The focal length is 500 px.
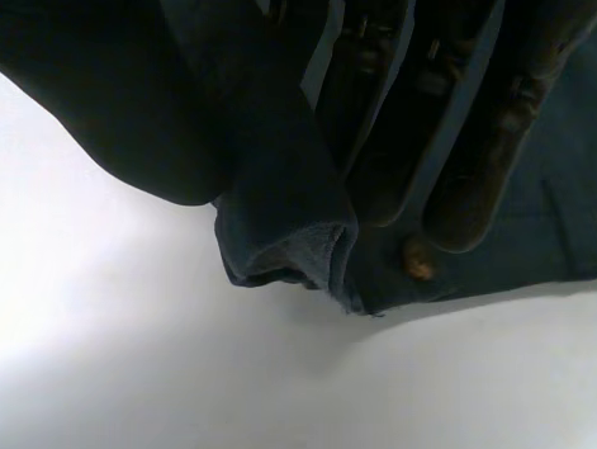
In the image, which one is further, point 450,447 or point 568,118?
point 568,118

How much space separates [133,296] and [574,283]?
21.6 centimetres

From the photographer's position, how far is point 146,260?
0.223 meters

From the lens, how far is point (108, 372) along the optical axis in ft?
0.664

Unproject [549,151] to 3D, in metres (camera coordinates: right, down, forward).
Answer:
(0.143, -0.041, 0.283)

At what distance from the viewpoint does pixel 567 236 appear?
0.844 ft

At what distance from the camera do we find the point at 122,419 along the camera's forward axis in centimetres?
19.6

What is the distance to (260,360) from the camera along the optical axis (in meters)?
0.215

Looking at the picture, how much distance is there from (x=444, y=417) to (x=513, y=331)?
2.23 inches

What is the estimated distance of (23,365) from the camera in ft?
0.649

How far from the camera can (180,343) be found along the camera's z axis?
8.34 inches

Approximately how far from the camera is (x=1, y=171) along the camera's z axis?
229 millimetres

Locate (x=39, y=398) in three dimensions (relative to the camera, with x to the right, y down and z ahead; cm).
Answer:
(-10.2, 6.9, 19.4)

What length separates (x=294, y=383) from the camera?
21.3 cm

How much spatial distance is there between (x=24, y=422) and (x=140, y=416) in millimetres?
43

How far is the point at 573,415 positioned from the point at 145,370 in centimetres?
19.8

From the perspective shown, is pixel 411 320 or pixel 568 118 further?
pixel 568 118

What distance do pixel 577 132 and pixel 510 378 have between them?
156 mm

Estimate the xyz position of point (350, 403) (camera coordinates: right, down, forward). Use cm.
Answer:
(2.3, 7.8, 21.4)

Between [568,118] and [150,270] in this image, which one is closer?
[150,270]

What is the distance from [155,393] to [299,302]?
0.238 ft
